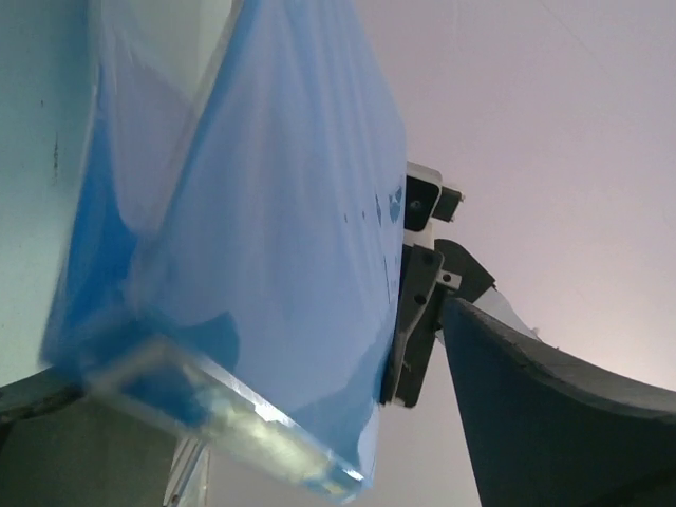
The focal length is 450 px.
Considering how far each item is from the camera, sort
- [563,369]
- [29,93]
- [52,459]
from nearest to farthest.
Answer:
[52,459], [563,369], [29,93]

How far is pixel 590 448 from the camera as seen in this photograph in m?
0.07

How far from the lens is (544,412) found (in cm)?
8.0

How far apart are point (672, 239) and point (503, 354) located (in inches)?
24.91

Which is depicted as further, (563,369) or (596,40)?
(596,40)

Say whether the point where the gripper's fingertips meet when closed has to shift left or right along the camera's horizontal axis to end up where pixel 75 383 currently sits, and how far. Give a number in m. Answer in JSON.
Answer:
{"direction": "left", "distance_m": 0.040}

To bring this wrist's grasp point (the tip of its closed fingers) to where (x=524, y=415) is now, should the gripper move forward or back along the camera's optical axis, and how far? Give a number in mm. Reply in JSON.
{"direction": "back", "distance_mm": 61}

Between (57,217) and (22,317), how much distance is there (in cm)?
4.8

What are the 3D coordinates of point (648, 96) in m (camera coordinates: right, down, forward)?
(0.375, -0.190, 0.557)

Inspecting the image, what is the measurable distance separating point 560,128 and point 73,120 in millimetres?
539

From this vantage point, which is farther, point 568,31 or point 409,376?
point 568,31

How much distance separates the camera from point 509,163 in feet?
1.87

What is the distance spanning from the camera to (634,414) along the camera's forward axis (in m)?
0.06

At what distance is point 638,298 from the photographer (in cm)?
60.6

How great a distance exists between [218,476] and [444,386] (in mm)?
348

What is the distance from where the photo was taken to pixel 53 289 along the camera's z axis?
210 millimetres

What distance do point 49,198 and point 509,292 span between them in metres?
0.54

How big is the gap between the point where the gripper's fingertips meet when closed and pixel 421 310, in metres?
0.14

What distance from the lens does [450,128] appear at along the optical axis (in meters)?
0.56

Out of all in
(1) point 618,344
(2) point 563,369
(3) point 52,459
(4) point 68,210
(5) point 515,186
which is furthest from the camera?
(1) point 618,344

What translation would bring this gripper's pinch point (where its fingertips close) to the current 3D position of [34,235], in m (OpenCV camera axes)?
(-0.125, -0.026, 0.042)

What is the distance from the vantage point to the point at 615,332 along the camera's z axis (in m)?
0.62

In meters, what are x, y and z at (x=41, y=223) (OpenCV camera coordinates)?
(-0.131, -0.013, 0.195)

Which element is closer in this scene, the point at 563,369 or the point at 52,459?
the point at 52,459

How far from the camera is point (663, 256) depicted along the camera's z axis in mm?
596

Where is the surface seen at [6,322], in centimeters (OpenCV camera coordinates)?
(-13.5, 2.8, 17.9)

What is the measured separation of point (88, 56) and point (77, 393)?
0.20 m
